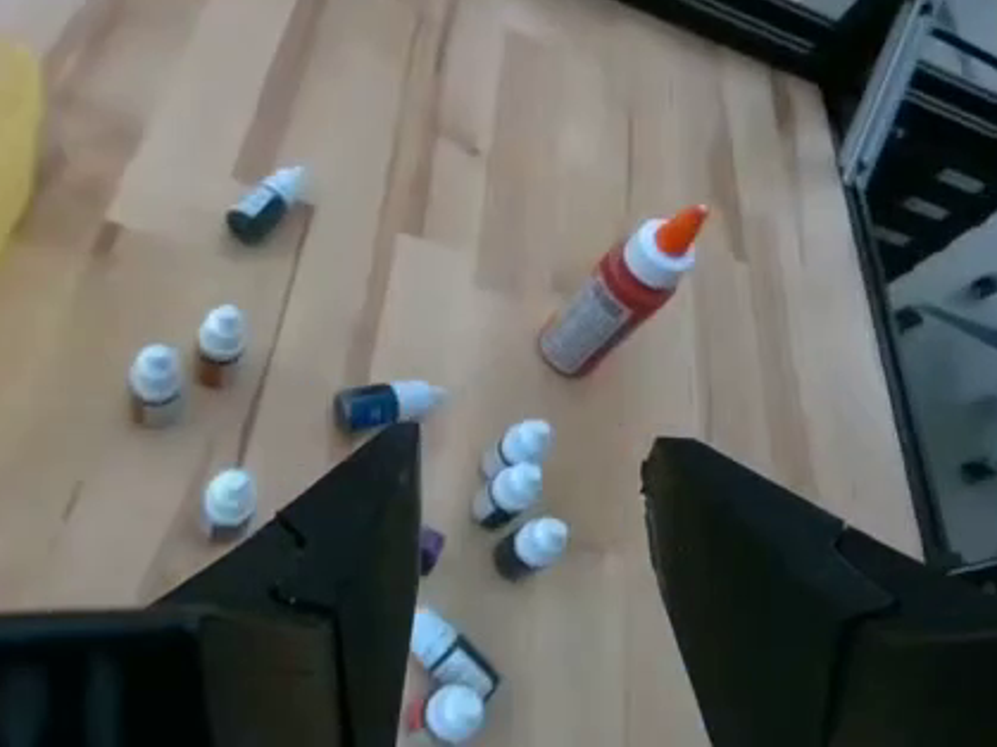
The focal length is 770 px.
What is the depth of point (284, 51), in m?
0.43
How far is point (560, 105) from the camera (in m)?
0.50
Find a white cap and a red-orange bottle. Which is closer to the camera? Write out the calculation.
White cap: pixel (220, 334), depth: about 29.6 cm
Red-orange bottle: pixel (626, 291), depth: about 33.4 cm
Comparison: 29.6 < 33.4
Answer: white cap
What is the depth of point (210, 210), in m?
0.36
